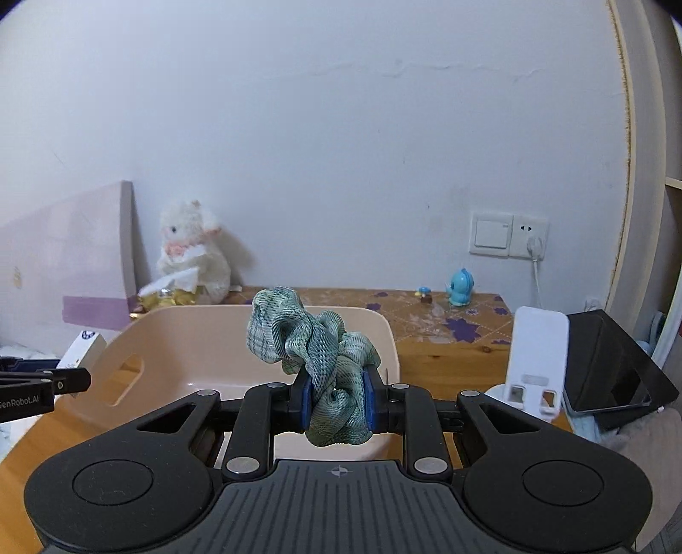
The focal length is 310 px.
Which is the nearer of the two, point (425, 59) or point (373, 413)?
point (373, 413)

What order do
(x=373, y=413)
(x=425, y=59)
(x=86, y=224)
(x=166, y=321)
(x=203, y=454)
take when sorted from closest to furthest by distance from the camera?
1. (x=203, y=454)
2. (x=373, y=413)
3. (x=166, y=321)
4. (x=425, y=59)
5. (x=86, y=224)

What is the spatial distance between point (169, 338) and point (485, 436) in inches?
15.10

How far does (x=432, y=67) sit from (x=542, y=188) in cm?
30.4

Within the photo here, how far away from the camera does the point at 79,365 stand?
0.217 m

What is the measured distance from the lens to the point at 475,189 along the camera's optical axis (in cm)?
52.4

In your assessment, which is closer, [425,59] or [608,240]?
[425,59]

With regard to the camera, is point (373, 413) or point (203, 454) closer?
point (203, 454)

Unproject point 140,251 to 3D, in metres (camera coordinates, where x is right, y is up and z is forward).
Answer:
(-0.503, 0.121, 0.694)

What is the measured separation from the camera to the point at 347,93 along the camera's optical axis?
485mm

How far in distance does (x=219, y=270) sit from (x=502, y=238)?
55.8 cm

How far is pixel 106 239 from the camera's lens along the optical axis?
61.7cm

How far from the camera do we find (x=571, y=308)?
580 mm

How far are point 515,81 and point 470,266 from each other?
382 mm

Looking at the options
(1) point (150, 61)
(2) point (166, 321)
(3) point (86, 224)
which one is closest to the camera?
(2) point (166, 321)

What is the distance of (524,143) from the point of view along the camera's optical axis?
0.465 meters

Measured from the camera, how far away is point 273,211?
1.985 ft

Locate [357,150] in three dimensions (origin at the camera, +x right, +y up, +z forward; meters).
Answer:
(0.035, 0.268, 0.531)

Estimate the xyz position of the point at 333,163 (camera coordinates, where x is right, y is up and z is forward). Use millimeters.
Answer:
(-8, 248, 548)

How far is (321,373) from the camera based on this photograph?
0.119 metres

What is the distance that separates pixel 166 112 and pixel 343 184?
436 mm

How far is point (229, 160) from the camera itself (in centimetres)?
57.1

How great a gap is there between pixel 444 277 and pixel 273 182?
0.382 meters
